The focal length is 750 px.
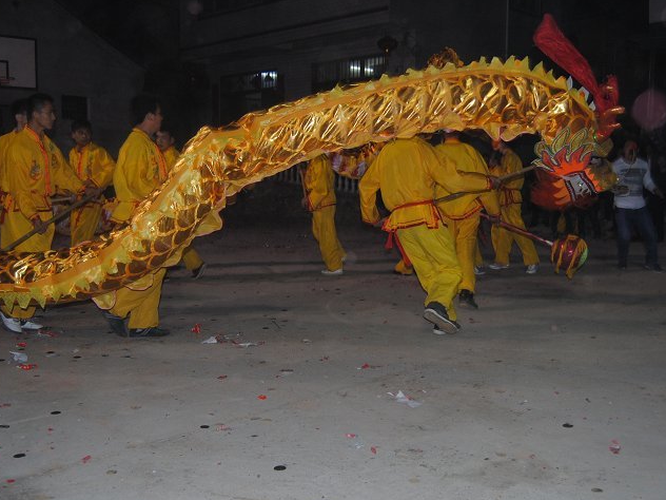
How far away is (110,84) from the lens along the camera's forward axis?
2302 cm

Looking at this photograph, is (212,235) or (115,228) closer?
(115,228)

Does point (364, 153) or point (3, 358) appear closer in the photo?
point (3, 358)

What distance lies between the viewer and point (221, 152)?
443 cm

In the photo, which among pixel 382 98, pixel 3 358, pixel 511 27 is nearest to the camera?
pixel 382 98

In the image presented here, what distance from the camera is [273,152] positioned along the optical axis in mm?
4370

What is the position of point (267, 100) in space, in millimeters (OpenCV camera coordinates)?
(-1796, -4052, 20404)

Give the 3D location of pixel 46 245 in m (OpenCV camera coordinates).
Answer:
(-2.54, -0.04, 6.59)

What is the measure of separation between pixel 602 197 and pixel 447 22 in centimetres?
594

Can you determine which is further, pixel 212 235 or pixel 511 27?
pixel 511 27

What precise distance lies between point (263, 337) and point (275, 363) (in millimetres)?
856

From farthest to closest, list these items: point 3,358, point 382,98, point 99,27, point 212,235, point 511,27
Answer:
point 99,27 > point 511,27 > point 212,235 > point 3,358 > point 382,98

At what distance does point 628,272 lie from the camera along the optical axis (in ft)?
31.1

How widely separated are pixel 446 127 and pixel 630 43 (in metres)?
17.1

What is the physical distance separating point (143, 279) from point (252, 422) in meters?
1.42

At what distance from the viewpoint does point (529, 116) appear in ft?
14.6

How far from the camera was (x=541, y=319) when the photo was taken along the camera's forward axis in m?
6.73

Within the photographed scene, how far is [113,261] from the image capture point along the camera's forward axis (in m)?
4.69

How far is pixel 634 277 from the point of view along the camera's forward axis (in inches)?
356

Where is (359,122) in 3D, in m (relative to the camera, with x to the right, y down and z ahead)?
(0.15, -0.72, 4.27)

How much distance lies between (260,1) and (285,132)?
650 inches

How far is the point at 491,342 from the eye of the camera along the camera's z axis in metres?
5.87

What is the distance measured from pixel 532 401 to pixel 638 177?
20.5 feet
